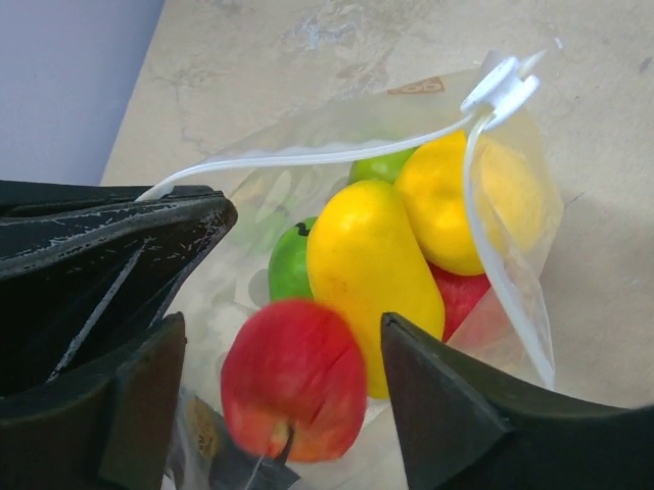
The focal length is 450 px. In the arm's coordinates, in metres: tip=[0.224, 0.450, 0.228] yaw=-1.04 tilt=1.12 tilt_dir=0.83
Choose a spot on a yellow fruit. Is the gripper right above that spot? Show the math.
Yellow fruit: at (369, 275)
Where the gripper would land: (365, 335)
Offset right in the image ≈ 0.005 m
Offset up in the image ≈ 0.028 m
Image right, in the arm's axes = (cos(yaw), sin(yaw)) = (cos(-1.04), sin(-1.04)) = (0.506, -0.862)
Image up, in the arm's axes = (-sin(yaw), cos(yaw)) = (0.862, 0.506)
Move = offset right * image right + offset up * image up = 0.005 * (0.506, -0.862) + 0.028 * (0.862, 0.506) = (0.027, 0.010) m
New position = tip + move = (0.224, 0.450) + (0.027, 0.010) = (0.251, 0.460) m
Distance to move = sqrt(0.027^2 + 0.010^2) = 0.029 m
Lined up (within 0.02 m)? 0.029 >= 0.02, so no
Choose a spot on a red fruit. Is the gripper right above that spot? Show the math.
Red fruit: at (463, 288)
Where the gripper would land: (365, 335)
Offset right in the image ≈ 0.037 m
Offset up in the image ≈ 0.026 m
Image right, in the arm's axes = (cos(yaw), sin(yaw)) = (cos(-1.04), sin(-1.04)) = (0.506, -0.862)
Image up, in the arm's axes = (-sin(yaw), cos(yaw)) = (0.862, 0.506)
Move = offset right * image right + offset up * image up = 0.037 * (0.506, -0.862) + 0.026 * (0.862, 0.506) = (0.041, -0.019) m
New position = tip + move = (0.224, 0.450) + (0.041, -0.019) = (0.265, 0.431) m
Distance to move = sqrt(0.041^2 + (-0.019)^2) = 0.045 m
Lined up (within 0.02 m)? 0.045 >= 0.02, so no
